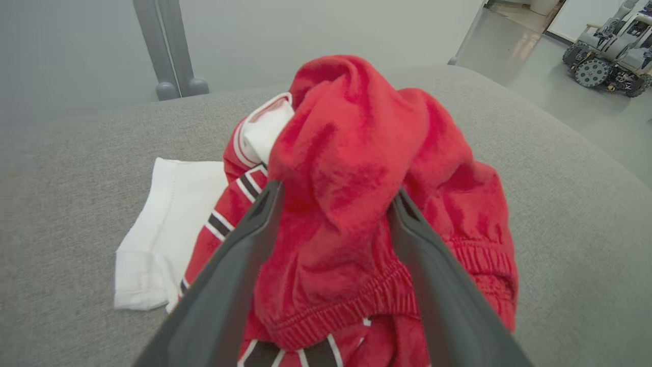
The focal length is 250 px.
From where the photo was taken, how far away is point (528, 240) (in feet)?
0.770

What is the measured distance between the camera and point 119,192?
0.192 metres

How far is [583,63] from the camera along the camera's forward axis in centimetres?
187.1

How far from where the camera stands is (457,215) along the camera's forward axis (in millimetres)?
123

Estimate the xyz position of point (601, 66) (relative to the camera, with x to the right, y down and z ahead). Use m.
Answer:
(2.141, -0.856, 1.797)

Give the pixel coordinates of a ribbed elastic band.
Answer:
(356,306)

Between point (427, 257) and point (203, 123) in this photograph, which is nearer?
point (427, 257)

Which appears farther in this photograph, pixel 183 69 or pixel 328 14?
pixel 328 14

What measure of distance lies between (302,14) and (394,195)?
24.63 inches

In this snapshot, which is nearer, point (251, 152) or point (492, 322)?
point (492, 322)

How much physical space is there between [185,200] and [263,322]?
12.6 centimetres

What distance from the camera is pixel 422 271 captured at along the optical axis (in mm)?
68

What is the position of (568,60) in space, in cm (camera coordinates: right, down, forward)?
(213.5, -101.5, 207.6)

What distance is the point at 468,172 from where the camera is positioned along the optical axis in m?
0.122

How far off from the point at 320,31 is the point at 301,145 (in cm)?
64.2

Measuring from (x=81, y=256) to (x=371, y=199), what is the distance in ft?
0.640

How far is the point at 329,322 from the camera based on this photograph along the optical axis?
103 mm

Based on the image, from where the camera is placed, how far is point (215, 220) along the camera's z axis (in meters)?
0.117
